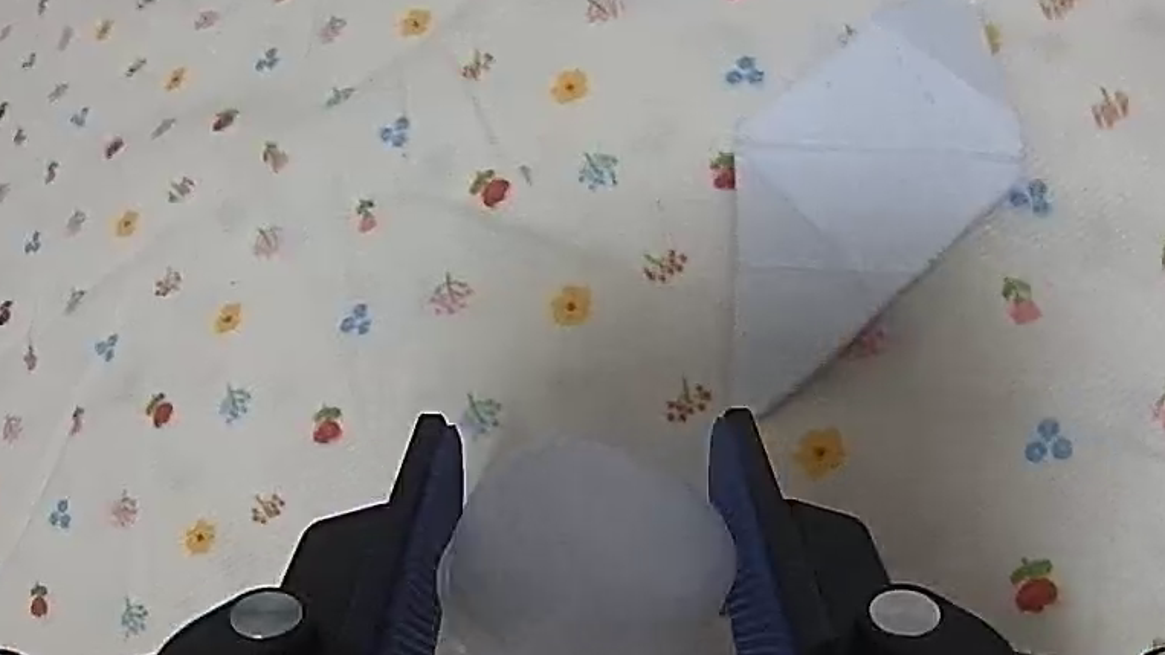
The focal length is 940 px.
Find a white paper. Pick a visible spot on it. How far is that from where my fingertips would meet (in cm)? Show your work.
Where the fingertips would meet: at (575, 449), depth ≈ 13.1 cm
White paper: at (897, 145), depth ≈ 14.1 cm
Forward = object depth - fingertip depth = 14.1 - 13.1 = 1.0 cm
Right of the fingertips ≈ 5.0 cm
Down from the fingertips ≈ -4.4 cm
Distance = √(forward² + right² + down²) = √(1.0² + 5.0² + (-4.4)²) = 6.7 cm
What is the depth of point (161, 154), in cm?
22.8
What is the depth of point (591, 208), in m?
0.174
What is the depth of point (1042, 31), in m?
0.157
